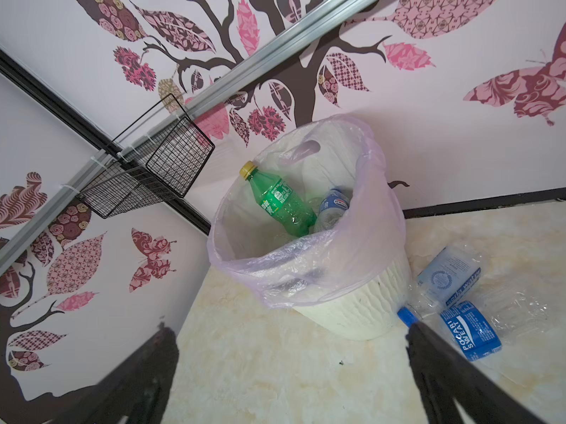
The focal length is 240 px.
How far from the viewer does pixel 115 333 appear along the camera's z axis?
690 millimetres

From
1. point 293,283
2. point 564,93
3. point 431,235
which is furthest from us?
point 431,235

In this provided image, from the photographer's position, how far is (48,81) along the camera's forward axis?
0.58m

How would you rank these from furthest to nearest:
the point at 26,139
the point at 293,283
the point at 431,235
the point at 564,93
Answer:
the point at 26,139 → the point at 431,235 → the point at 564,93 → the point at 293,283

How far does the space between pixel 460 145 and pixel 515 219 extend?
15.5 centimetres

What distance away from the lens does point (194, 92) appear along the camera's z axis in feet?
1.65

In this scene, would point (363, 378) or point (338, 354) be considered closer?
point (363, 378)

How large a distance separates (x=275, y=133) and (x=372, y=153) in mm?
309

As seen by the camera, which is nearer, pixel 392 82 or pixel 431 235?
pixel 392 82

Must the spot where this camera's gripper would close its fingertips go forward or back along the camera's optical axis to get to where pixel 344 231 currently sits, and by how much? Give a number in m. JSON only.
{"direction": "forward", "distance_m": 0.118}

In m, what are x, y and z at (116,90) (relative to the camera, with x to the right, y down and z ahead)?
(-0.382, -0.264, 0.553)

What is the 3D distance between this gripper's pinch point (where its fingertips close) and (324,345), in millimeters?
441

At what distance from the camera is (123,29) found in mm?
437

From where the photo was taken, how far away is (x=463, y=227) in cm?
45.1

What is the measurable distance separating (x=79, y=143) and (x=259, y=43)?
1.940ft

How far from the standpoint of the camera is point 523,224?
1.308ft

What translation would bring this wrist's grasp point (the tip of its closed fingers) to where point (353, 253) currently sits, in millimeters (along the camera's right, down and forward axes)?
(66, -9, 134)

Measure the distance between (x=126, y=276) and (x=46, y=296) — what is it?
0.541 feet

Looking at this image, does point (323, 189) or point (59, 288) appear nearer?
point (323, 189)

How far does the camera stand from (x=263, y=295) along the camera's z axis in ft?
0.91

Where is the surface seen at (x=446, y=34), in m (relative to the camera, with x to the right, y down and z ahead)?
(0.231, -0.235, 0.316)

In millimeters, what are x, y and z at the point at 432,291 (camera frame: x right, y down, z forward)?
(239, 118, 375)

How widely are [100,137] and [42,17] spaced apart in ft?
0.90

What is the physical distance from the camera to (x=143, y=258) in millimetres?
764

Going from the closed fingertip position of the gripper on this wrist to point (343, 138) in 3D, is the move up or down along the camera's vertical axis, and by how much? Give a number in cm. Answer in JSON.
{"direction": "up", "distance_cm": 15.7}

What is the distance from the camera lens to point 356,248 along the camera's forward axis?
0.23 meters

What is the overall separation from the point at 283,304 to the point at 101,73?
610mm
